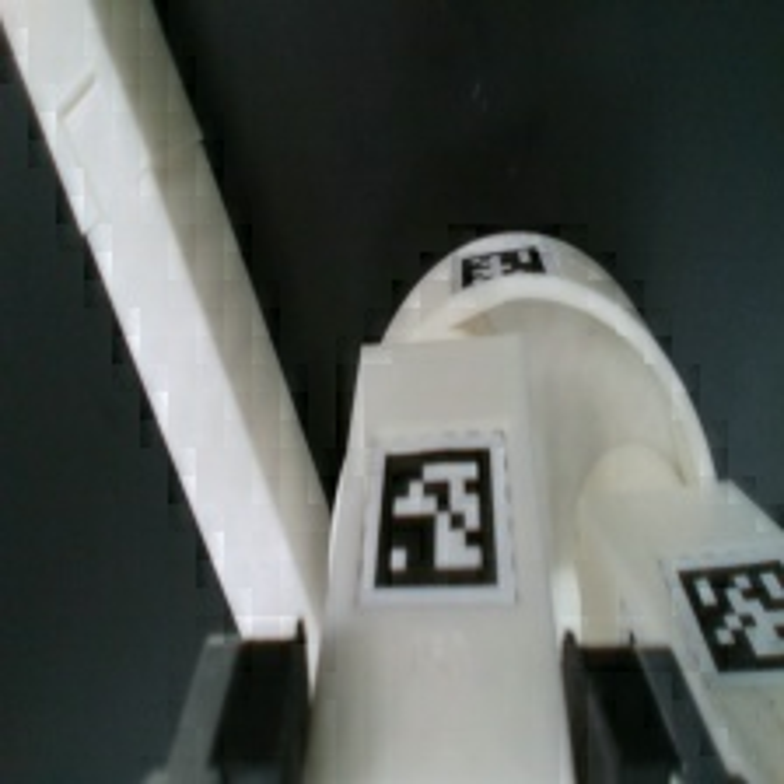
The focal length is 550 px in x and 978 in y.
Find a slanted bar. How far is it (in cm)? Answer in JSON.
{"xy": [159, 316], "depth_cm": 14.2}
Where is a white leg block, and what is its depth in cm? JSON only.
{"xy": [439, 526], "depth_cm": 8.7}
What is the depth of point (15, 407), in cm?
18.5
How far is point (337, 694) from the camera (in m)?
0.08
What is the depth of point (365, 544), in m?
0.09
